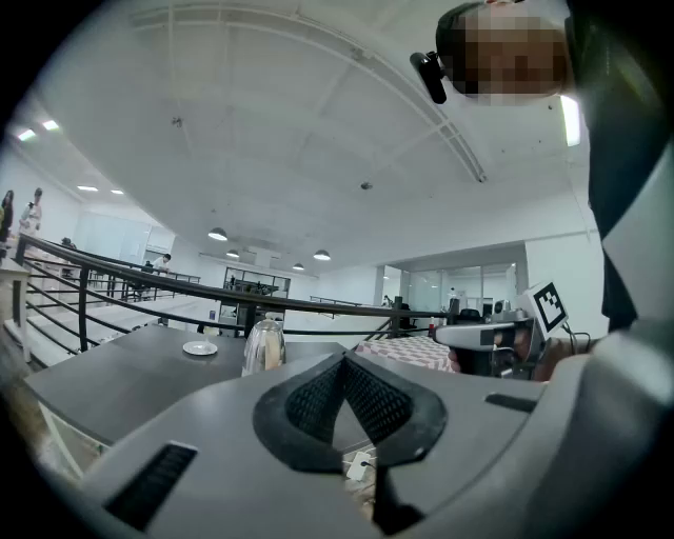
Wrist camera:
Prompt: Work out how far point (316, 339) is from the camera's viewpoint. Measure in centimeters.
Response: 263.8 centimeters

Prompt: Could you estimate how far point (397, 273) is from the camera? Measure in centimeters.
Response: 526.9 centimeters

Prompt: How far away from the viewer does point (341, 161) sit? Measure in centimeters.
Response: 274.7 centimeters

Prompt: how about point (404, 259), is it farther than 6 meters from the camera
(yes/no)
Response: No

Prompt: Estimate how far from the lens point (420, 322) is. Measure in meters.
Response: 4.647 meters

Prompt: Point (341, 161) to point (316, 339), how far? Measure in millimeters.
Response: 3367 millimeters

